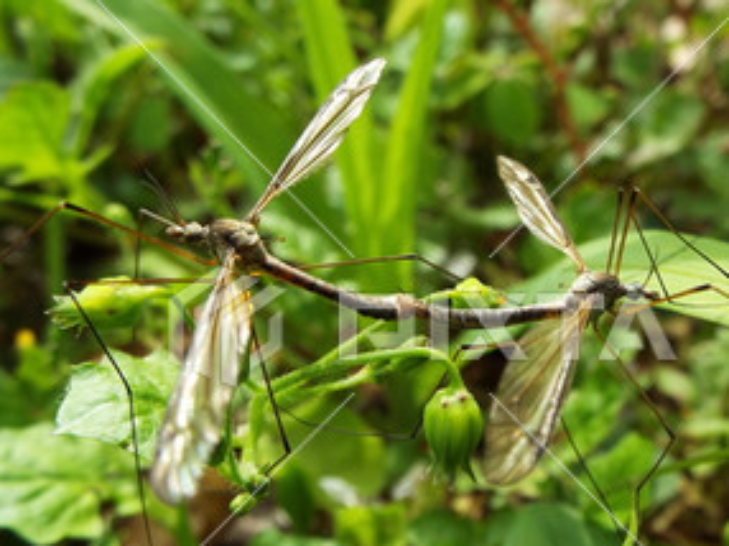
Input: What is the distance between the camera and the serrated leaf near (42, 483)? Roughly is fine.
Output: Approximately 13 centimeters.
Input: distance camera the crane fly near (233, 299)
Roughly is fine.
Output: Approximately 10 centimeters.
